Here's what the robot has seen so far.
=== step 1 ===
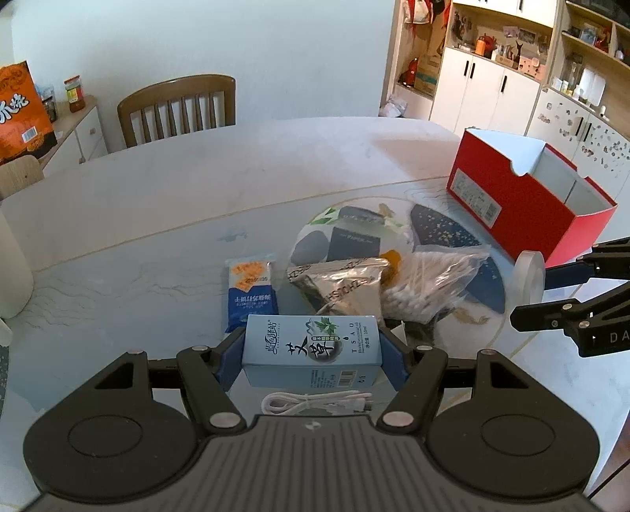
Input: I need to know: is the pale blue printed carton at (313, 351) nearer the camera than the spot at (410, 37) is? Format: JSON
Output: {"estimate": true}
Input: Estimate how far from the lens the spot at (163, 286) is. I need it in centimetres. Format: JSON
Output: {"estimate_cm": 26.6}
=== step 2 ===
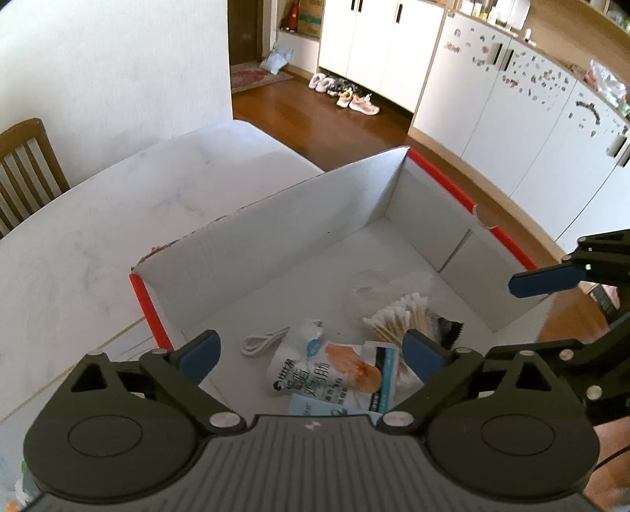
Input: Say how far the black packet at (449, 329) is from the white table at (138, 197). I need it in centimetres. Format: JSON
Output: {"estimate_cm": 41.6}
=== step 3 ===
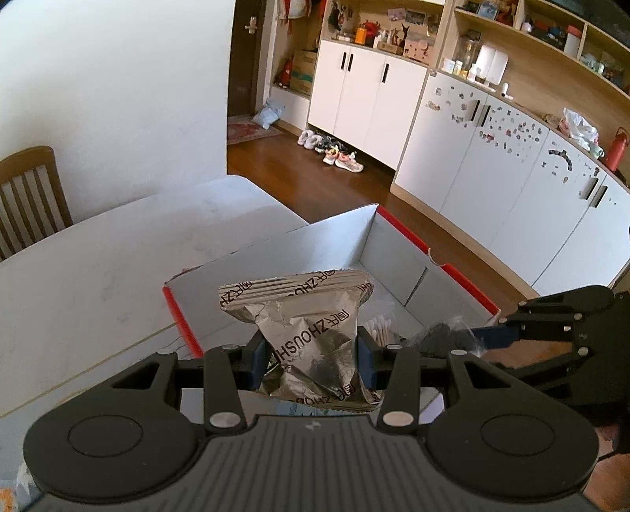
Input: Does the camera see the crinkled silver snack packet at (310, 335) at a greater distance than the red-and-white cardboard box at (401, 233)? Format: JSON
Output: {"estimate": false}
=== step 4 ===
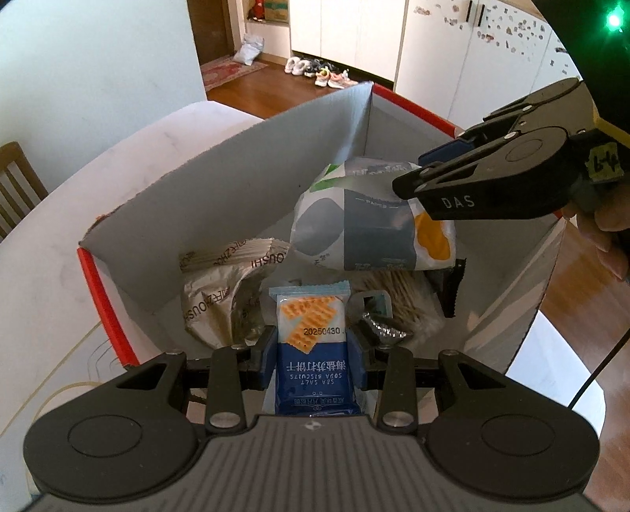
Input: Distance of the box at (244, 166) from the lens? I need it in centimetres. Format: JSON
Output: {"estimate_cm": 21.1}
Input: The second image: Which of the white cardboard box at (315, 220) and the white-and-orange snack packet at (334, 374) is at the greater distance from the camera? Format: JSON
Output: {"estimate": "white cardboard box"}
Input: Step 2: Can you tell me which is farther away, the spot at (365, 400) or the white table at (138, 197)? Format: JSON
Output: {"estimate": "white table at (138, 197)"}
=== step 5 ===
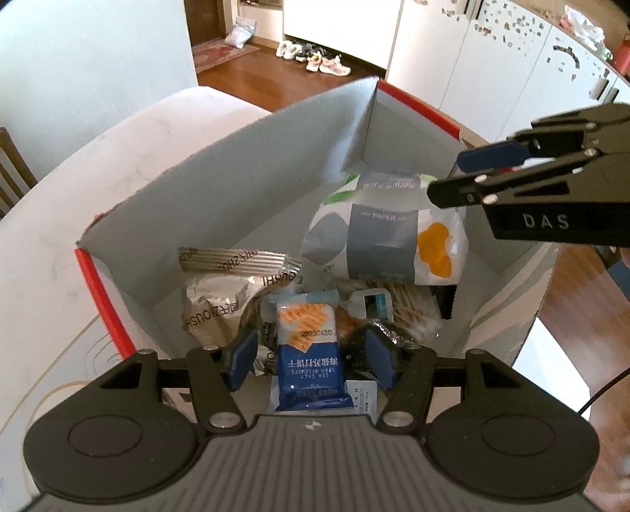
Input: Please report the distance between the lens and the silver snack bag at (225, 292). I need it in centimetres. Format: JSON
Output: {"estimate_cm": 17.4}
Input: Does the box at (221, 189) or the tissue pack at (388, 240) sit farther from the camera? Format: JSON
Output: {"estimate": "box"}
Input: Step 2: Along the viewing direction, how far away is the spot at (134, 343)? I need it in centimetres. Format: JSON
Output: {"estimate_cm": 24.8}
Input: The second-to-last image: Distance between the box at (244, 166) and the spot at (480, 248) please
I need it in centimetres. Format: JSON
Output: {"estimate_cm": 22.4}
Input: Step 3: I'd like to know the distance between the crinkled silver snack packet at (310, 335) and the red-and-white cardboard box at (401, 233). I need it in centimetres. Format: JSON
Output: {"estimate_cm": 26.4}
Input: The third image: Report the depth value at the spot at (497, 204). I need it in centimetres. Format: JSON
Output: {"estimate_cm": 148.7}
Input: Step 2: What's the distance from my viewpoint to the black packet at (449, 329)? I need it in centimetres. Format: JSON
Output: {"estimate_cm": 25.2}
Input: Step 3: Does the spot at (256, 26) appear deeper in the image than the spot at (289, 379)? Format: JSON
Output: {"estimate": true}
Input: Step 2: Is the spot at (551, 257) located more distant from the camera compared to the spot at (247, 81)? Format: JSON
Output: {"estimate": false}
